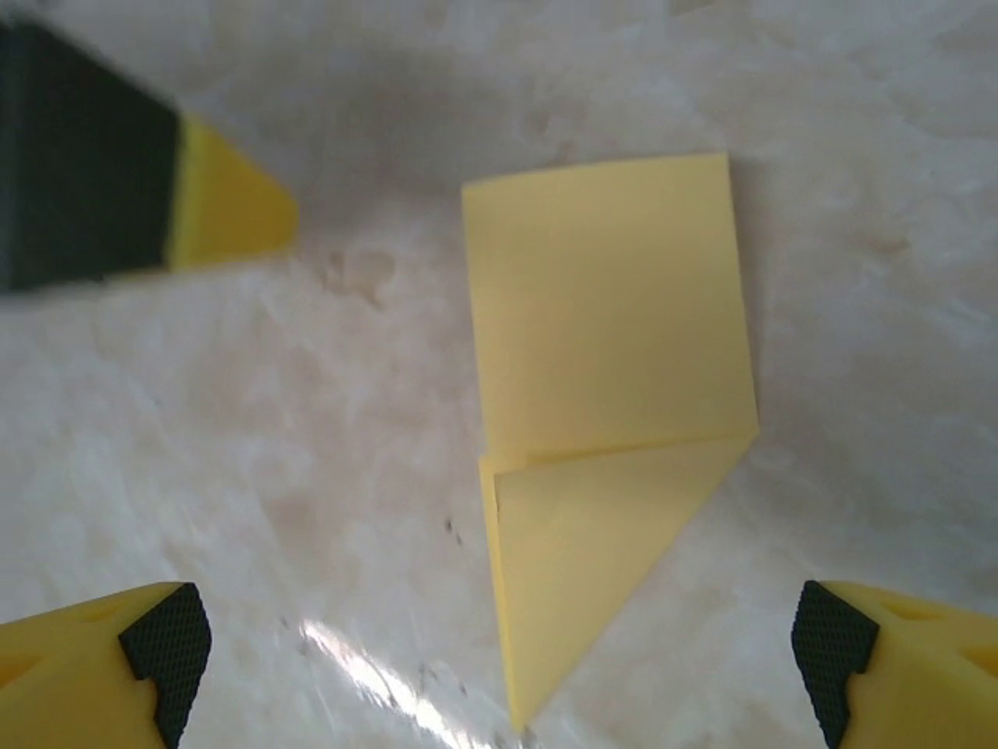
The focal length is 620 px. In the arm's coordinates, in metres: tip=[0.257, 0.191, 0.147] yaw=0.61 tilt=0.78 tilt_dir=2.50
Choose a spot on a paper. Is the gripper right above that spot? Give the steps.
Paper: at (607, 422)
Going straight down, the gripper lands at: (617, 580)
Offset right in the image ≈ 0.001 m
Offset up in the image ≈ 0.055 m
Image right, in the arm's axes = (cos(yaw), sin(yaw)) = (cos(0.61), sin(0.61)) = (0.820, 0.573)
Image up, in the arm's axes = (-sin(yaw), cos(yaw)) = (-0.573, 0.820)
Move = offset right × image right + offset up × image up = 0.001 × (0.820, 0.573) + 0.055 × (-0.573, 0.820) = (-0.031, 0.046) m
New position = tip + move = (0.257, 0.191) + (-0.031, 0.046) = (0.226, 0.237) m
Distance to move = √((-0.031)² + 0.046²) = 0.055 m
Lined up (within 0.02 m)? 0.055 ≥ 0.02, so no
